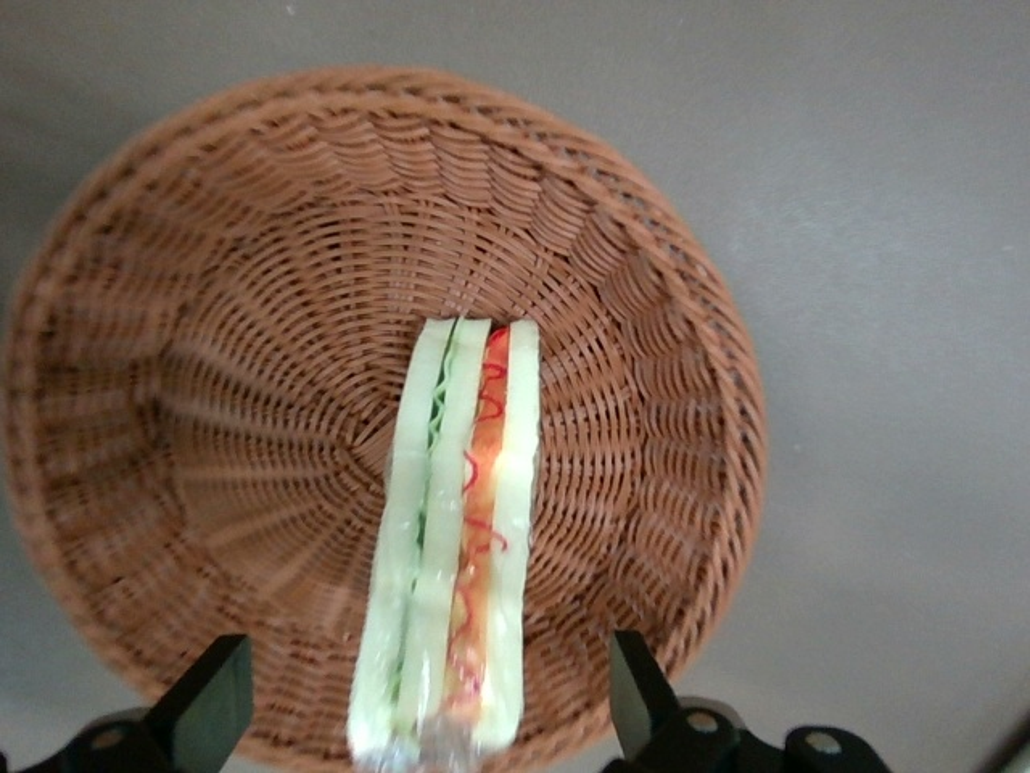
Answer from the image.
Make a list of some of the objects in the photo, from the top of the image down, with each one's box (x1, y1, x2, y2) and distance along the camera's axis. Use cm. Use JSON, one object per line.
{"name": "brown wicker basket", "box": [5, 68, 764, 771], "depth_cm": 26.6}
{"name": "wrapped sandwich", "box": [348, 319, 539, 770], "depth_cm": 18.3}

